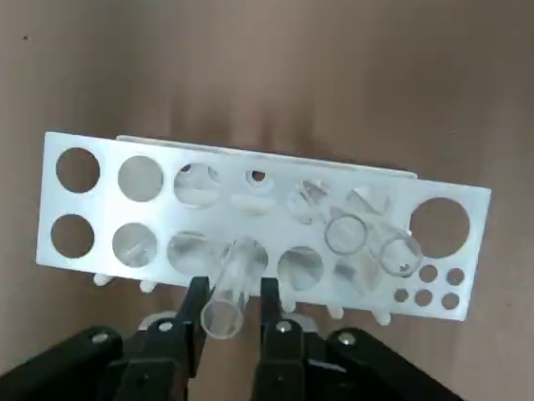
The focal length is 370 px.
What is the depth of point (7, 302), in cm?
29.3
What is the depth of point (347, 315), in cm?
28.6
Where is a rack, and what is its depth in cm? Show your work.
Pixel: (74, 206)
Edge pixels: (41, 200), (477, 258)
Size in pixels = sqrt((477 - 41)**2 + (258 - 200)**2) = 440 px
Physical size ~ 22.0 cm
Distance = focal length * physical size / size in pixels = 370 * 22.0 / 440 = 18.5 cm
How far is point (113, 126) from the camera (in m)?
0.276
